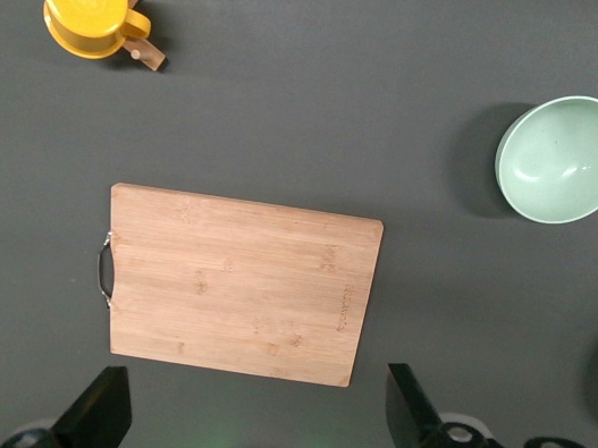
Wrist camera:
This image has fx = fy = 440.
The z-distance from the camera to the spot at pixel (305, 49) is 0.484 metres.
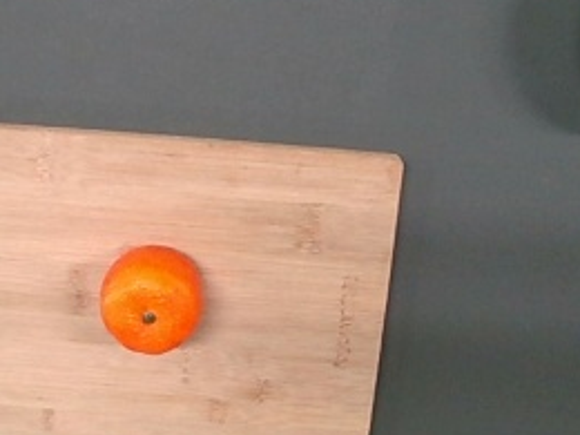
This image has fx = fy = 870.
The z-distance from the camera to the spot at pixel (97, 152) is 0.570 metres.
